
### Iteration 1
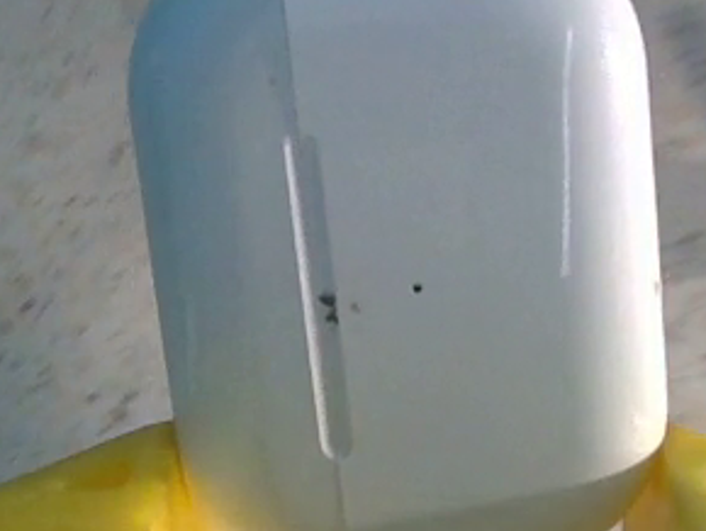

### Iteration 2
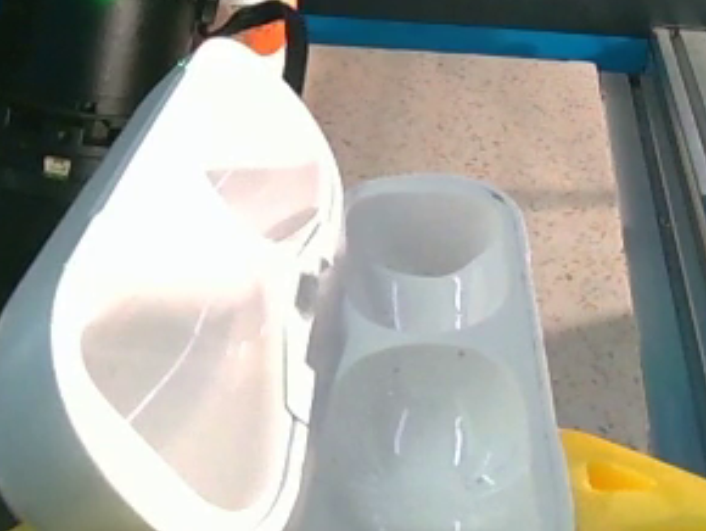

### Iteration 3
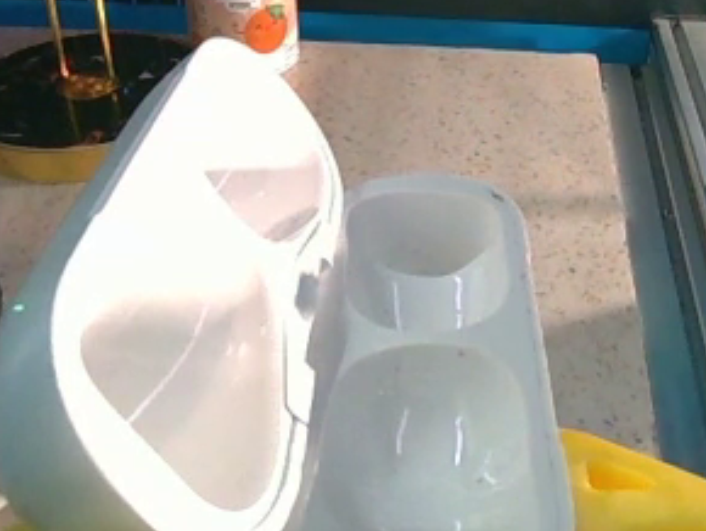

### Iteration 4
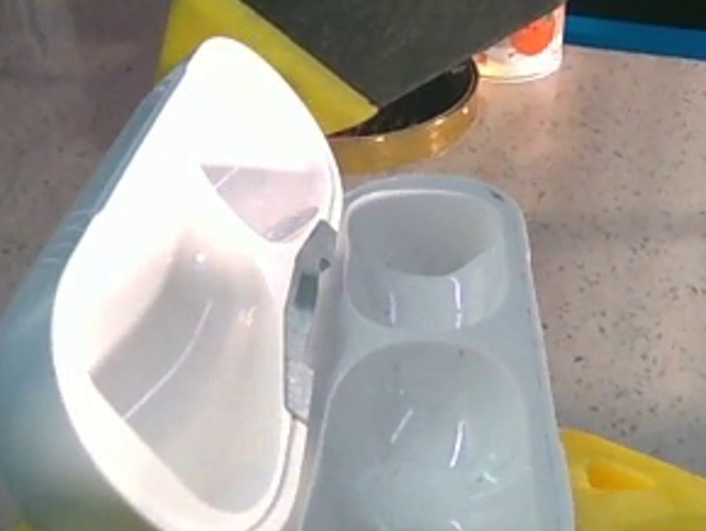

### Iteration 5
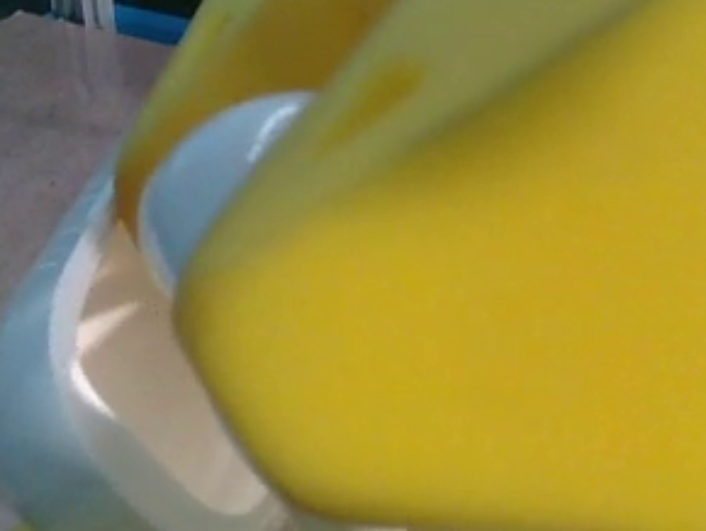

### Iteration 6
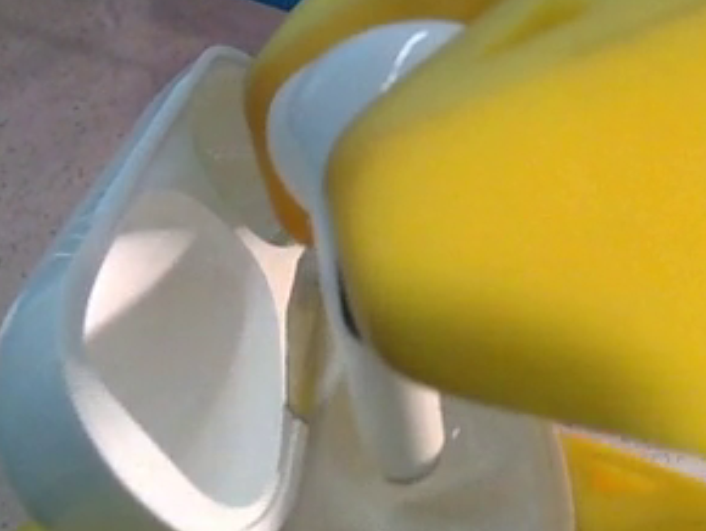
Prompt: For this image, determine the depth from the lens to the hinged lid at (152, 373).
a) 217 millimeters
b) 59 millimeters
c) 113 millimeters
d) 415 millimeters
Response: b) 59 millimeters

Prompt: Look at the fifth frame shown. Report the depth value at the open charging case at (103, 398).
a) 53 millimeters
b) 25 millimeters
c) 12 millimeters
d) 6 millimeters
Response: a) 53 millimeters

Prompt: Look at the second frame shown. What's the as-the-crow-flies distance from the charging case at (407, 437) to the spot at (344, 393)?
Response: 6 millimeters.

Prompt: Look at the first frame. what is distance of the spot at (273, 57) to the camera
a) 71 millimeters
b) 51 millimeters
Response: a) 71 millimeters

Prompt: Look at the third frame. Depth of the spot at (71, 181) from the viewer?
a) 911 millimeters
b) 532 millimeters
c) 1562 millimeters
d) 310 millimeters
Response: b) 532 millimeters

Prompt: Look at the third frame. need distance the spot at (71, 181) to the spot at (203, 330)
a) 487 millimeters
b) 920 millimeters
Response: a) 487 millimeters

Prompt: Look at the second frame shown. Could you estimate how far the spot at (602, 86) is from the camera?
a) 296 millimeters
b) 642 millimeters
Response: b) 642 millimeters

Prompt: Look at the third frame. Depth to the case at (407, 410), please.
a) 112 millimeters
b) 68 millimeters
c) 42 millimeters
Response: b) 68 millimeters

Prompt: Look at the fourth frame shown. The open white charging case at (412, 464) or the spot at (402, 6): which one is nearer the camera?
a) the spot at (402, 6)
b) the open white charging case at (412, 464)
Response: b) the open white charging case at (412, 464)

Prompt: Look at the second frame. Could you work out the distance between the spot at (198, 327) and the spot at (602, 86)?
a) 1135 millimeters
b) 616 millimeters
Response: b) 616 millimeters

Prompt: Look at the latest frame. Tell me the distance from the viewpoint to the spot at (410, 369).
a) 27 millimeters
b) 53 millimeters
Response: b) 53 millimeters

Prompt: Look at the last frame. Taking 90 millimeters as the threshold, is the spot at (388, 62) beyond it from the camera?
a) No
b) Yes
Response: a) No

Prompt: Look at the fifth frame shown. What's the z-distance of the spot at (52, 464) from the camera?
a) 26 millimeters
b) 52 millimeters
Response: b) 52 millimeters

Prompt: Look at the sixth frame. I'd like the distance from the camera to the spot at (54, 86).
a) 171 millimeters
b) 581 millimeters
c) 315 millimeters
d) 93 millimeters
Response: b) 581 millimeters

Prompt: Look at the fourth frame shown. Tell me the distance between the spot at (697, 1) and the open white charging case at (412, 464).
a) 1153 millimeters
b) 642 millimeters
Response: b) 642 millimeters

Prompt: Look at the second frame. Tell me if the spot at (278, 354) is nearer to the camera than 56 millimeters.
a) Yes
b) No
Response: b) No

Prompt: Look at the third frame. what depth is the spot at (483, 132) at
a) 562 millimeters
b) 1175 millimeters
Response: a) 562 millimeters

